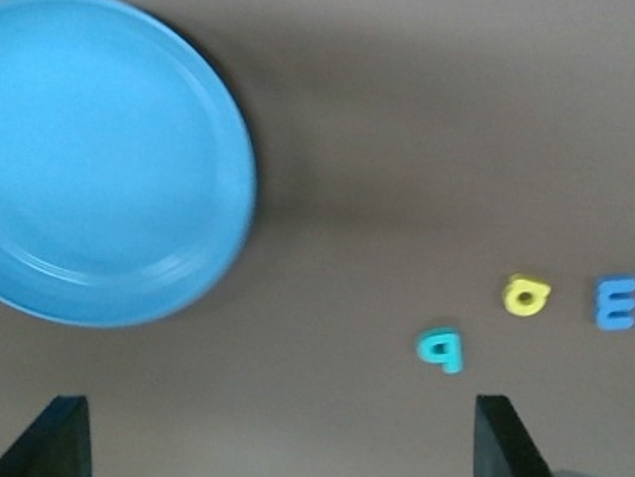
The horizontal and vertical correction to target the blue plate at column 71, row 150 is 13.7cm left and 5.0cm up.
Ignoring sideways offset, the blue plate at column 71, row 150 is ahead of the fingertips along the approach axis by 21.9cm.
